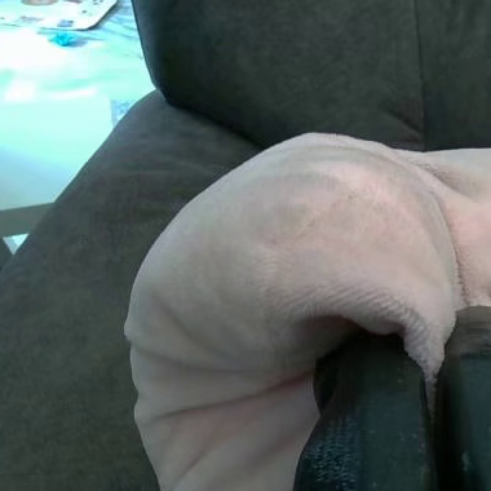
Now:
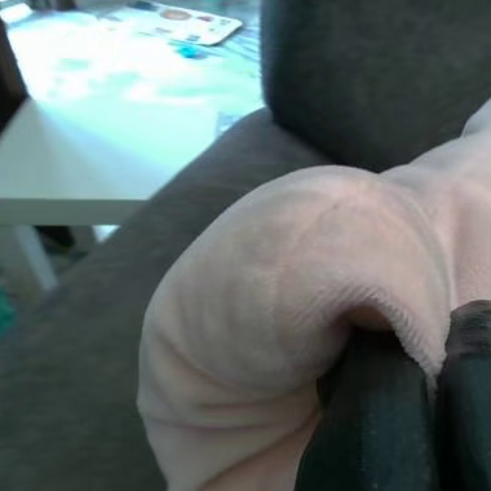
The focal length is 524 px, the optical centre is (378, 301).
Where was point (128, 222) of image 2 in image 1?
[40, 225]
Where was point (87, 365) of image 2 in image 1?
[34, 356]
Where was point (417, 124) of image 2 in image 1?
[305, 85]
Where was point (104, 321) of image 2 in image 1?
[41, 315]
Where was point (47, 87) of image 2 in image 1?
out of view
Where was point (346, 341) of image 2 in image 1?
on the gripper
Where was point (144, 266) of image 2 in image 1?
[68, 260]
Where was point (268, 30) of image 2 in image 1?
[142, 9]
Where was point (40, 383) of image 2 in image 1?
out of view
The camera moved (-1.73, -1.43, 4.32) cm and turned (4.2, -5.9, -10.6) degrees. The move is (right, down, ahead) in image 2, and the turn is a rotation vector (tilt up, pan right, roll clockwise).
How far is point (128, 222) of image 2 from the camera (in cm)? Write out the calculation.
Match in image 1: (40, 225)
Lens distortion: small
With the camera's turn undone = (40, 225) rotated by (-4.2, 5.9, 10.6) degrees = (129, 215)
Disparity in y = 215 − 222 = -7 px, too small to triangulate
Depth ≈ 41.2 cm
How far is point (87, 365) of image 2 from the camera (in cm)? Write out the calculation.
Match in image 1: (34, 356)
Lens distortion: small
With the camera's turn undone = (34, 356) rotated by (-4.2, 5.9, 10.6) degrees = (97, 334)
Disparity in y = 334 − 365 = -31 px
Pixels from centre = 334 − 301 = 33 px
Depth = (focal length × move down − pixels from centre × move ahead) ÷ disparity = (524 × (-1.43) − 33 × 4.32) ÷ (-31) = (-749.32 − 142.56) ÷ (-31) = -891.88 ÷ (-31) = 28.8 cm
